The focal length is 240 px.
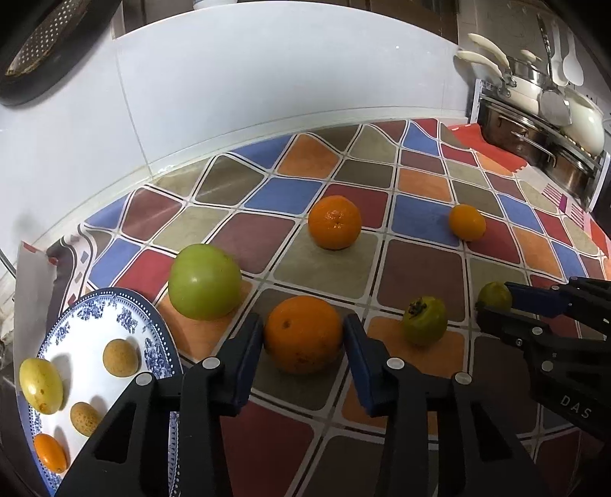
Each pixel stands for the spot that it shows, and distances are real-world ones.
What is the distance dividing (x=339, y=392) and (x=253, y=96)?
32.2 cm

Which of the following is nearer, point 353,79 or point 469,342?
point 469,342

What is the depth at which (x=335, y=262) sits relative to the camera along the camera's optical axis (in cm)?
17.7

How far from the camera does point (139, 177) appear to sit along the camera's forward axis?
9.26 inches

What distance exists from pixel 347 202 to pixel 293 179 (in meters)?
0.125

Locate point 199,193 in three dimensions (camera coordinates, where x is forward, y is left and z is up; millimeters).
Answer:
(261, 126, 82)

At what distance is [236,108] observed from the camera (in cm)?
24.5

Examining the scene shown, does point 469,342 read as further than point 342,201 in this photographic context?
No

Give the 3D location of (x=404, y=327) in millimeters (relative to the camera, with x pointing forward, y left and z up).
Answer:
(120, -58, -38)

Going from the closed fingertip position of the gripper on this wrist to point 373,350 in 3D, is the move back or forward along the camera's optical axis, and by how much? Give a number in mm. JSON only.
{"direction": "back", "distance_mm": 45}

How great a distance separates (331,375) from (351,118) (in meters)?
0.355

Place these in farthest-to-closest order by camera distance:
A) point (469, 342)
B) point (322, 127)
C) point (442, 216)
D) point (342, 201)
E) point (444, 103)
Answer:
point (444, 103) > point (322, 127) > point (442, 216) > point (342, 201) > point (469, 342)

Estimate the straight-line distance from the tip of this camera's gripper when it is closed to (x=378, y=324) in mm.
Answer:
49

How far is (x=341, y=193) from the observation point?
0.799 feet

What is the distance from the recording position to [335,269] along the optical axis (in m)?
0.172

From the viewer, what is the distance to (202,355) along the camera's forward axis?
0.431 ft

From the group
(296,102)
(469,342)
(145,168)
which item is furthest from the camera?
(296,102)

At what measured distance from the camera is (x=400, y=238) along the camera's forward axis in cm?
19.0

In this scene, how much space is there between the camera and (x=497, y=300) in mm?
115

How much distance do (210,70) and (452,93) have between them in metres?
0.525

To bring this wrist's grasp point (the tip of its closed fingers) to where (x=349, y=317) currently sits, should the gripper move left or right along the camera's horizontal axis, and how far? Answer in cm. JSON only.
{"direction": "right", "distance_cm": 2.3}

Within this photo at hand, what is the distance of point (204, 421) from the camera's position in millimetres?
49

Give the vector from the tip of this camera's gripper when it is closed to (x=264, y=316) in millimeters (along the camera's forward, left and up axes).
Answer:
(19, 25, -2)

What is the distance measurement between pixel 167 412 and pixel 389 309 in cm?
13.7

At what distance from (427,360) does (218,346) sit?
5.10 inches

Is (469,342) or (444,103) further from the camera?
(444,103)

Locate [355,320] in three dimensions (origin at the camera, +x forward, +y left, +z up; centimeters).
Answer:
(10.8, -2.5, -2.9)
